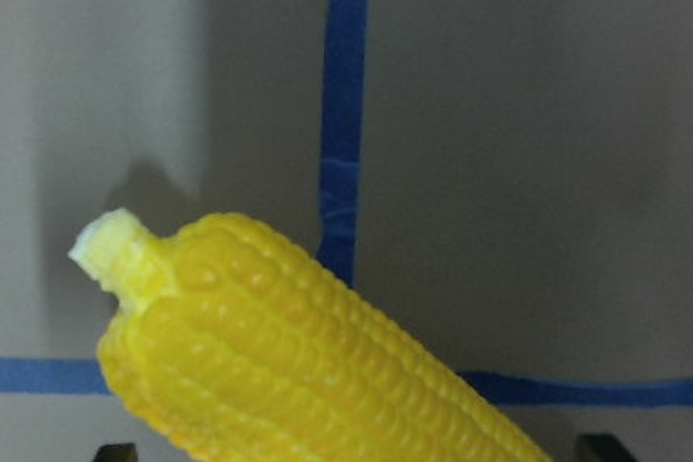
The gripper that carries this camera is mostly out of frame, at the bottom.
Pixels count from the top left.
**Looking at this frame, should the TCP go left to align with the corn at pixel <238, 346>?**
yep

